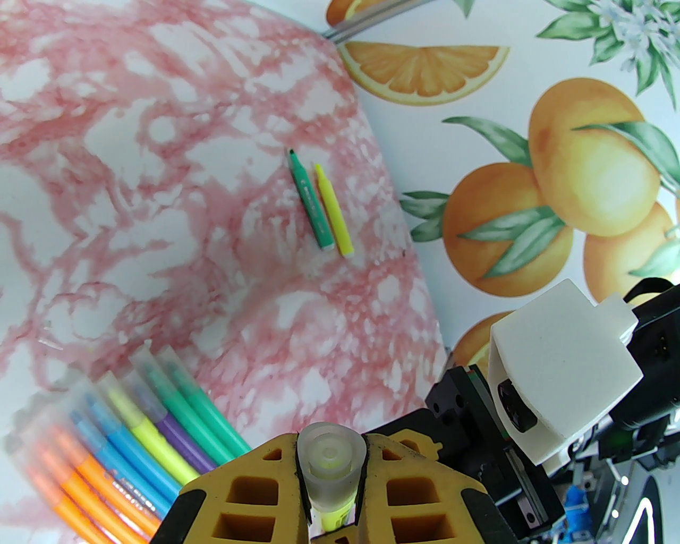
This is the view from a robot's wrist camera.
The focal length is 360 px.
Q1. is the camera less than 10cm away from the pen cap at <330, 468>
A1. Yes.

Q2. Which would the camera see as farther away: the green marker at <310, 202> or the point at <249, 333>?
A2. The green marker at <310, 202>.

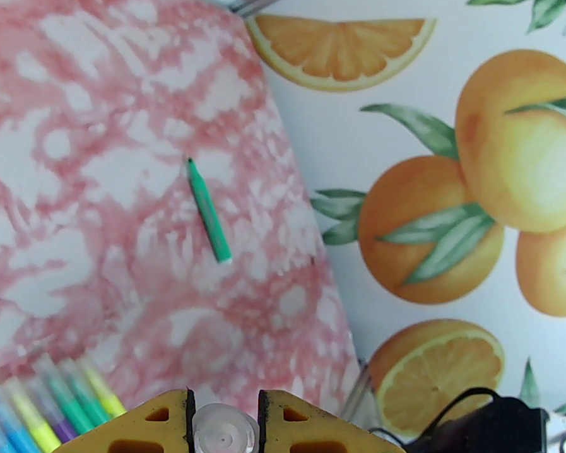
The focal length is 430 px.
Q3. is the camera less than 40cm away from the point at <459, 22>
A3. No.

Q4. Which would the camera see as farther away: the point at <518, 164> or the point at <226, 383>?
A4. The point at <518, 164>.

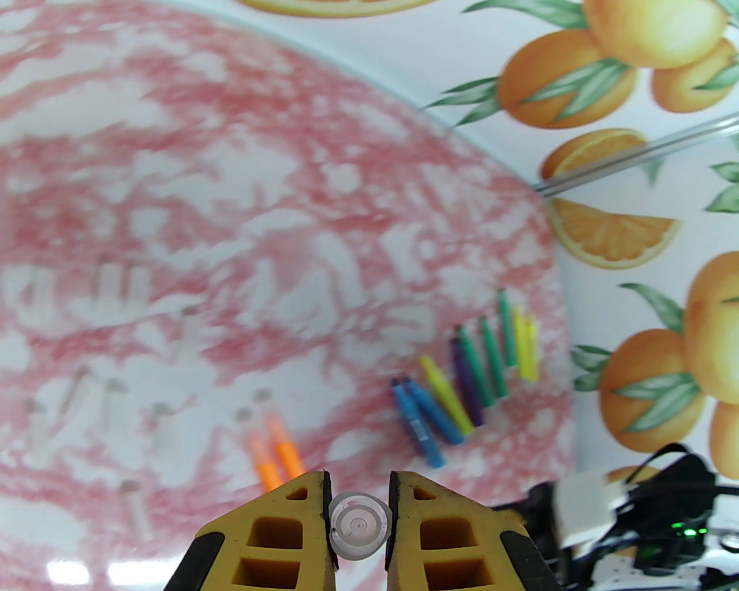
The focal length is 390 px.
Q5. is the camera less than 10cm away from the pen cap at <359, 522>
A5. Yes.

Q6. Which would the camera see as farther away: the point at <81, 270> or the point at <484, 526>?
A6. The point at <81, 270>.

